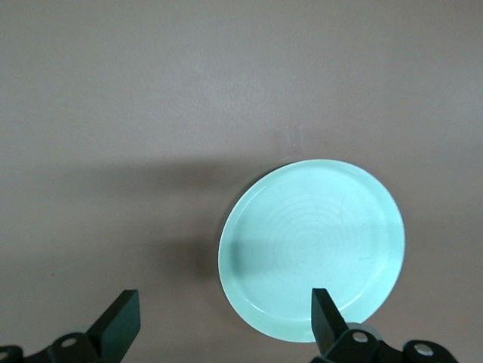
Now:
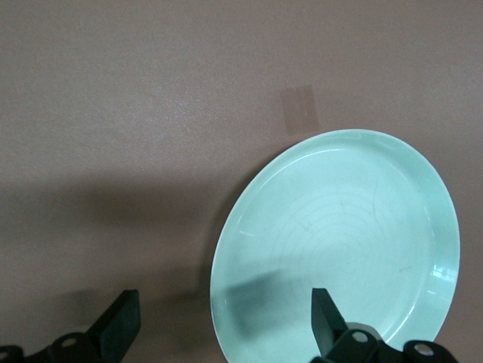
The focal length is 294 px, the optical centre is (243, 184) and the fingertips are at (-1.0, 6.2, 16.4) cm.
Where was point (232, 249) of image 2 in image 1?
[235, 229]
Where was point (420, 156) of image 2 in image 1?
[378, 183]
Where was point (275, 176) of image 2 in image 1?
[269, 185]
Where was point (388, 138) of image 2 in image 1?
[354, 168]
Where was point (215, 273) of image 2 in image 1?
[222, 242]
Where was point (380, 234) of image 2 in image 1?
[345, 232]
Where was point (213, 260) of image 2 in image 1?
[222, 233]
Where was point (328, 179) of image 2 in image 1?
[307, 190]
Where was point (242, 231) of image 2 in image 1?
[243, 218]
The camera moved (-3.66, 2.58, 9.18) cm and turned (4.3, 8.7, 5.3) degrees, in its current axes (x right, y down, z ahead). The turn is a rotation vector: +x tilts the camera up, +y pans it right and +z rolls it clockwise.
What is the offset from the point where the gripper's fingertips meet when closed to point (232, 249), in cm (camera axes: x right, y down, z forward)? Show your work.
In image 1: (235, 229)
Lens distortion: small
Corrected for the turn = (235, 229) rotated by (-4.3, -8.7, -5.3) degrees = (195, 255)
Disparity in x = 195 - 232 = -37 px
Pixels from centre = 195 - 243 = -48 px
Depth = (focal length * move right - pixels from centre * move ahead) / disparity = (294 * (-3.66) - (-48) * 9.18) / (-37) = (-1076.04 - (-440.64)) / (-37) = -635.4 / (-37) = 17.2 cm
Right of the camera = (x - centre x) * depth / focal length = (232 - 243) * 17.2 / 294 = -0.6 cm
Down from the camera = (y - centre y) * depth / focal length = (249 - 184) * 17.2 / 294 = 3.8 cm
From the fingertips = (right, down, depth) - fingertips = (-0.6, 3.8, 17.2) - (-1.0, 6.2, 16.4) = (0.4, -2.4, 0.8) cm
If I closed now, would that point be between the fingertips? no
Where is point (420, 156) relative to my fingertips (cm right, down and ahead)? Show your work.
In image 1: (378, 183)
Lens distortion: small
Corrected for the turn = (378, 183) rotated by (-4.3, -8.7, -5.3) degrees = (328, 195)
Disparity in x = 328 - 420 = -92 px
Pixels from centre = 328 - 243 = 85 px
Depth = (focal length * move right - pixels from centre * move ahead) / disparity = (294 * (-3.66) - 85 * 9.18) / (-92) = (-1076.04 - 780.3) / (-92) = -1856.34 / (-92) = 20.2 cm
Right of the camera = (x - centre x) * depth / focal length = (420 - 243) * 20.2 / 294 = 12.2 cm
Down from the camera = (y - centre y) * depth / focal length = (156 - 184) * 20.2 / 294 = -1.9 cm
From the fingertips = (right, down, depth) - fingertips = (12.2, -1.9, 20.2) - (-1.0, 6.2, 16.4) = (13.2, -8.1, 3.8) cm
If I closed now, would that point be between the fingertips? no
